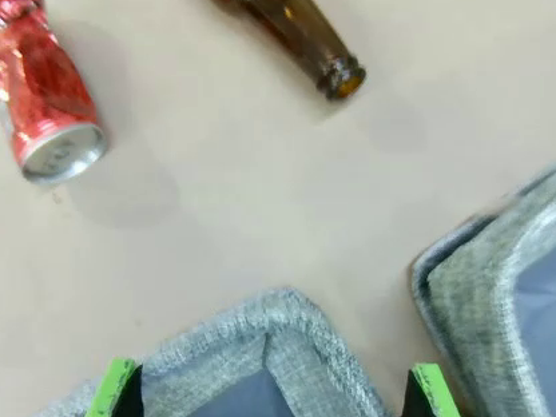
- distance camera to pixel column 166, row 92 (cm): 28.1
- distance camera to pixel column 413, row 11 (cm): 29.6
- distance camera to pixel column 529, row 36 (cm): 29.5
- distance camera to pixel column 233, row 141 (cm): 27.7
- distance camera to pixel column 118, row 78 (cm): 28.1
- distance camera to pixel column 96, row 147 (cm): 27.0
